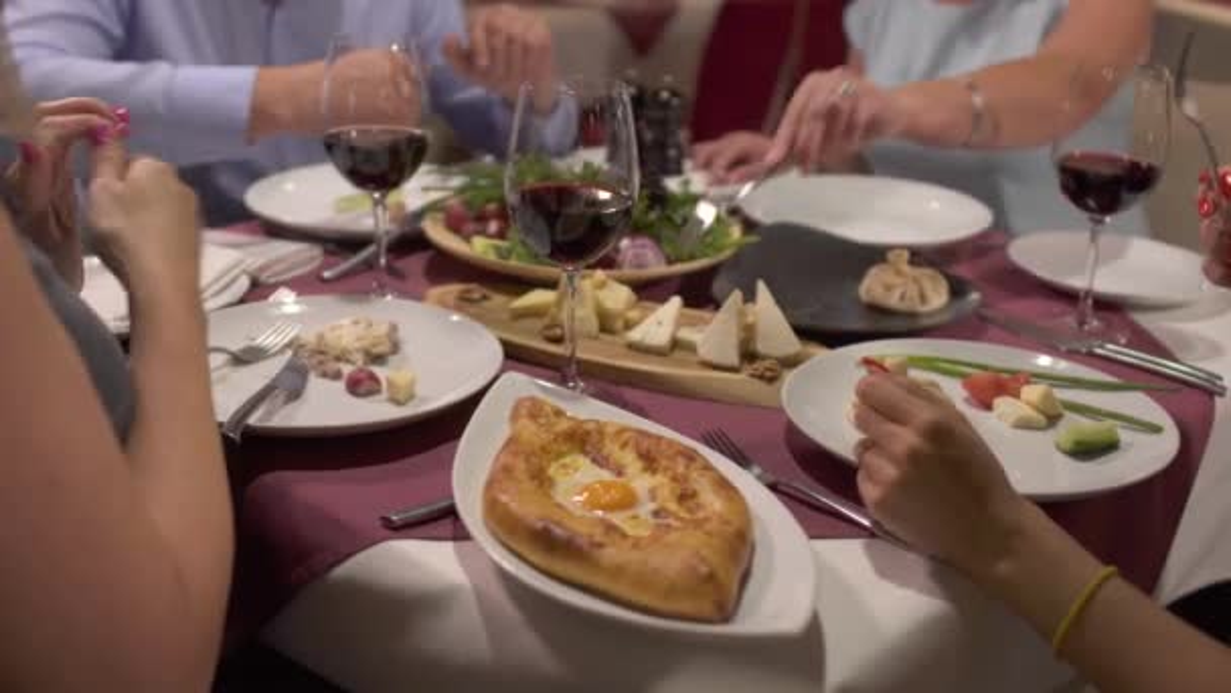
* **the side plate with food at [1005, 412] max extent:** 10.8 in.
* **closer to camera (the khachapuri bread with egg vs the side plate with food at [1005, 412]):** The khachapuri bread with egg.
